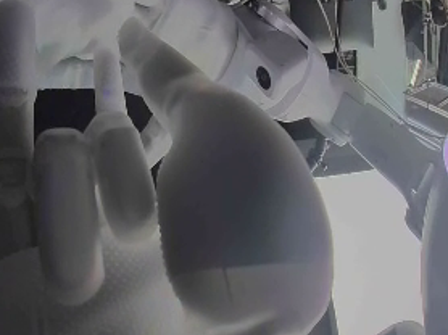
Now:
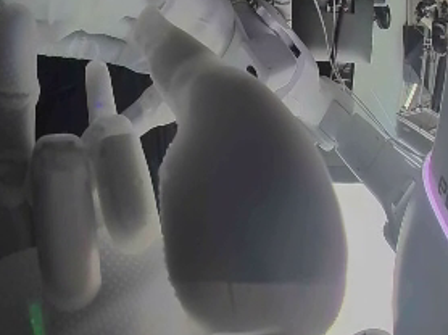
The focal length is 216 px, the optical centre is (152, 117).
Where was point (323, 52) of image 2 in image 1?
[327, 43]
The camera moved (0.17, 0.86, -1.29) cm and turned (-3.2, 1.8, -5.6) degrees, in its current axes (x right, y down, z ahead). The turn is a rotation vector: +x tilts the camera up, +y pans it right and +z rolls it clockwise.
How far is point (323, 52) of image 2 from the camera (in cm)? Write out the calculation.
In image 1: (327, 43)
Lens distortion: too large to triangulate
Depth ≈ 106.6 cm
